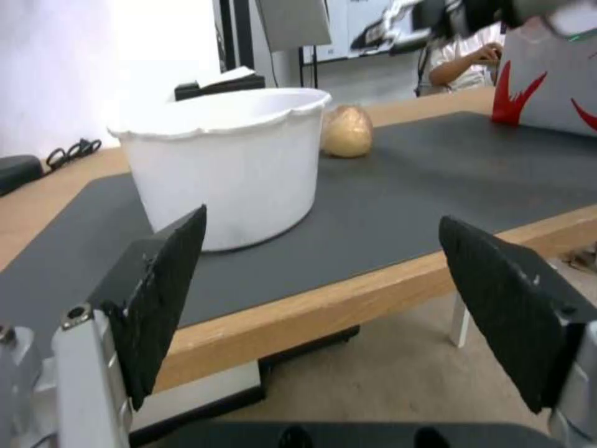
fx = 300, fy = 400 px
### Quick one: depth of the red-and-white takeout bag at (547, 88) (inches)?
19.4 inches

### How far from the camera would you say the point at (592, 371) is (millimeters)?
69 millimeters

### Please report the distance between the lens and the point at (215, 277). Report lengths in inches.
10.9 inches

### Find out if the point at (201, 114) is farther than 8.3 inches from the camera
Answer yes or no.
yes

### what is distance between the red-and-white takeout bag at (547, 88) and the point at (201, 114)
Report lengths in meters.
0.557 meters

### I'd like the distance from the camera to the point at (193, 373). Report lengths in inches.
9.3 inches

